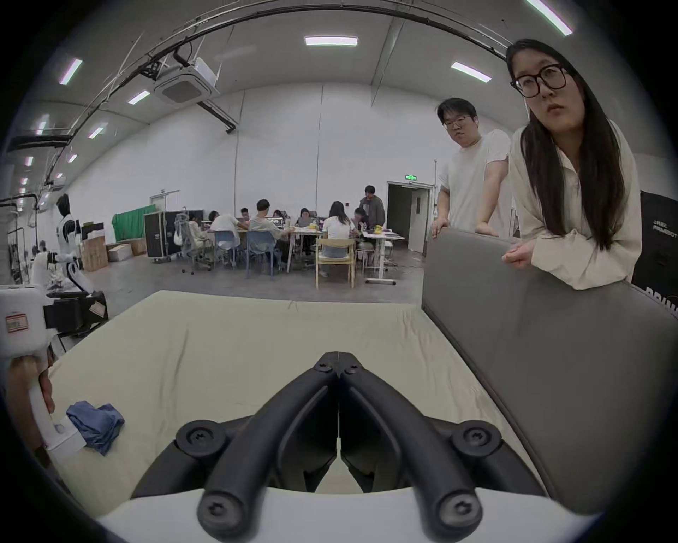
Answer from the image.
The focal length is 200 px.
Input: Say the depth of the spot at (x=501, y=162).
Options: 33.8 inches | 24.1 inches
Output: 24.1 inches
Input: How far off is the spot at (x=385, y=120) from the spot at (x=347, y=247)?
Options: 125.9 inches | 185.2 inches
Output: 185.2 inches
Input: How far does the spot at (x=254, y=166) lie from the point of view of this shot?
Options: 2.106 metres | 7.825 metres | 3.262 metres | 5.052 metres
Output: 5.052 metres
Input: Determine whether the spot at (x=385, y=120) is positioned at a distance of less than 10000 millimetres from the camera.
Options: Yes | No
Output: Yes
